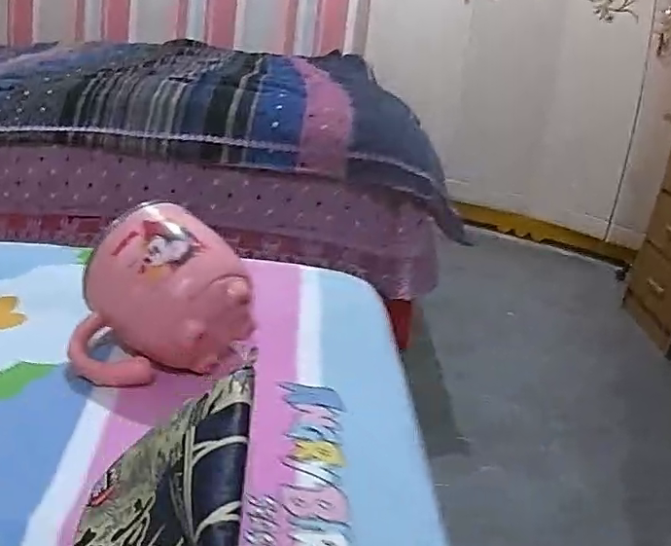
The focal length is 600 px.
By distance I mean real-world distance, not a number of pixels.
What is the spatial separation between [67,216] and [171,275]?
868mm

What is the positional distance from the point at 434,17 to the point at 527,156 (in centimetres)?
67.8

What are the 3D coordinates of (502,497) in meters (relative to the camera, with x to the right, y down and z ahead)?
(0.316, 0.387, 1.008)

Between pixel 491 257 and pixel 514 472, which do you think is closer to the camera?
pixel 514 472

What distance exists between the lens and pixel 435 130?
239.6cm

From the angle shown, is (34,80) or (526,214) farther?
(526,214)

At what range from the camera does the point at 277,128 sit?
1026mm

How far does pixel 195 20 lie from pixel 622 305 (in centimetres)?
227.6

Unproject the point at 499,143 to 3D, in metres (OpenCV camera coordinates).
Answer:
(0.691, -0.557, 2.418)

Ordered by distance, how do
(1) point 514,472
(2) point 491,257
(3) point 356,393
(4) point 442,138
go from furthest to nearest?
(4) point 442,138, (2) point 491,257, (1) point 514,472, (3) point 356,393

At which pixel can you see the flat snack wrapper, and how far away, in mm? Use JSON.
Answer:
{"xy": [155, 513], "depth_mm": 129}

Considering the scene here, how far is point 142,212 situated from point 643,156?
103.73 inches

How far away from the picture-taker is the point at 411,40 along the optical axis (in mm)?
2251

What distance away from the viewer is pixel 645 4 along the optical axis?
216.8cm

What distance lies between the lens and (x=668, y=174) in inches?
74.39

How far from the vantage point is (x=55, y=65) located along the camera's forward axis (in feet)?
4.53

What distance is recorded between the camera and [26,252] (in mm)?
394

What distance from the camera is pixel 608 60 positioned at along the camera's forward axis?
2.27 metres
